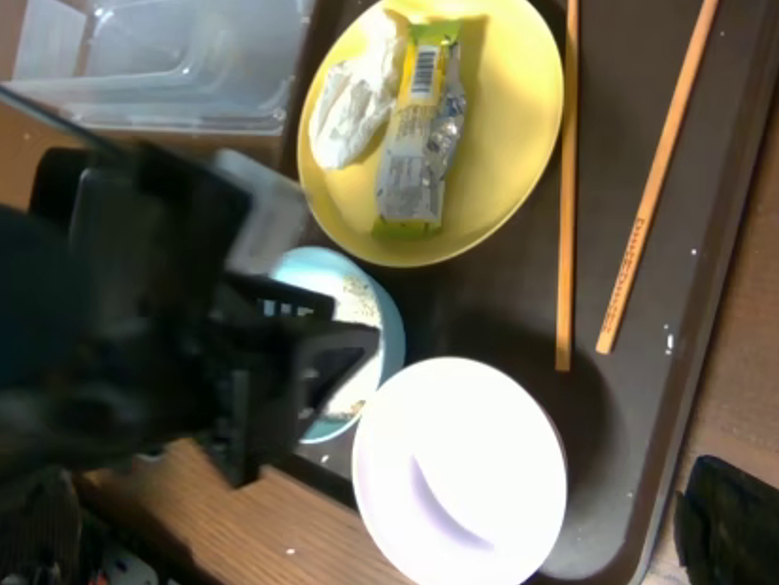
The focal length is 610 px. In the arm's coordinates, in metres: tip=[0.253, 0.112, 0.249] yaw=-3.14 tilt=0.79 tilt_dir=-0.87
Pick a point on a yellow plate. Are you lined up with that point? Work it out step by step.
Yellow plate: pixel (510, 50)
Where the gripper would land if lowered vertically: (645, 428)
Offset right in the picture ≈ -0.060 m
Offset up in the picture ≈ 0.215 m
Picture right, in the arm's axes = (cos(yaw), sin(yaw)) = (cos(-3.14), sin(-3.14)) = (-1.000, -0.002)
Picture up, in the arm's axes = (-sin(yaw), cos(yaw)) = (0.002, -1.000)
Move = offset right × picture right + offset up × picture up = -0.060 × (-1.000, -0.002) + 0.215 × (0.002, -1.000) = (0.060, -0.215) m
New position = tip + move = (0.253, 0.112) + (0.060, -0.215) = (0.313, -0.103) m
Distance to move = √(0.060² + (-0.215)²) = 0.223 m
Lined up (within 0.02 m)? 0.223 ≥ 0.02, so no
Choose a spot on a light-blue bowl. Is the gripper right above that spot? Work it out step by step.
Light-blue bowl: pixel (312, 268)
Where the gripper would land if lowered vertically: (645, 428)
Offset right in the picture ≈ -0.192 m
Offset up in the picture ≈ 0.094 m
Picture right, in the arm's axes = (cos(yaw), sin(yaw)) = (cos(-3.14), sin(-3.14)) = (-1.000, -0.002)
Picture up, in the arm's axes = (-sin(yaw), cos(yaw)) = (0.002, -1.000)
Move = offset right × picture right + offset up × picture up = -0.192 × (-1.000, -0.002) + 0.094 × (0.002, -1.000) = (0.192, -0.094) m
New position = tip + move = (0.253, 0.112) + (0.192, -0.094) = (0.445, 0.018) m
Distance to move = √(0.192² + (-0.094)²) = 0.214 m
Lined up (within 0.02 m)? 0.214 ≥ 0.02, so no
